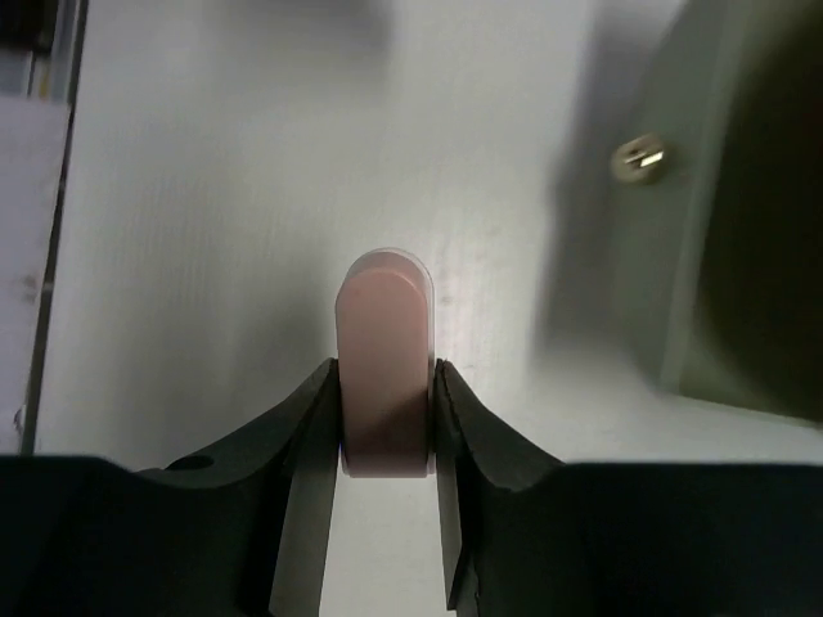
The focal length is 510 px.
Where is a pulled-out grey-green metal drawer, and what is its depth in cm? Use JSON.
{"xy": [719, 257], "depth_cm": 27.8}
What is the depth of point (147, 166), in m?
0.26
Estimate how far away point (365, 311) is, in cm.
12.2
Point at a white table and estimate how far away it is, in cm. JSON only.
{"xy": [232, 193], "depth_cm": 26.8}
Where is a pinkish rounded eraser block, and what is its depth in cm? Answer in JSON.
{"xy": [382, 321], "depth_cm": 12.3}
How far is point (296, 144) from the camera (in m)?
0.27
